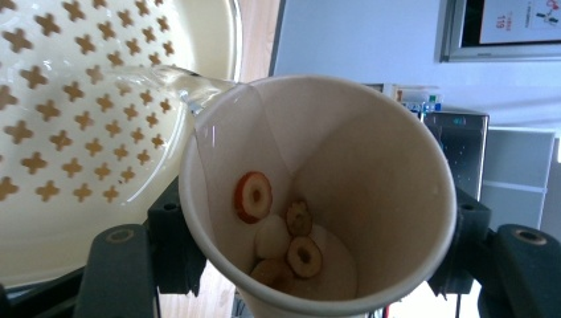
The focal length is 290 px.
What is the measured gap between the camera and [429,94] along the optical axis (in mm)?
1343

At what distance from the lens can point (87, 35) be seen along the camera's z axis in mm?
108

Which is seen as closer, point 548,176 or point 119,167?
point 119,167

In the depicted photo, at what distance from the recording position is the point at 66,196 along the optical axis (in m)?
0.109

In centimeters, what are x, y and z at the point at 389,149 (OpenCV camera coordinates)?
(3.6, -0.3, 9.3)

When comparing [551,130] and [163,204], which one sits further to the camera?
[551,130]

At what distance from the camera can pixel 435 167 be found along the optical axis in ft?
0.253

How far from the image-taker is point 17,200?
0.095 m

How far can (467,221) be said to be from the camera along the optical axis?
0.070 meters

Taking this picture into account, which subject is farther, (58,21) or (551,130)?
(551,130)

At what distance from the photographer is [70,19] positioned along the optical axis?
0.102 m

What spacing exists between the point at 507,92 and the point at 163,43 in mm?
1496

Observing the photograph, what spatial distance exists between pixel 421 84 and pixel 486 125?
0.509m

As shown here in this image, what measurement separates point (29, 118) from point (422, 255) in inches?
4.94

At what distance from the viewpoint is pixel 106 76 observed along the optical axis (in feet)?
0.381

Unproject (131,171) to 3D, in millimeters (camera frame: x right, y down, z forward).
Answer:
(-69, 6, 133)

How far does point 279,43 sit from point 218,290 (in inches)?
58.18
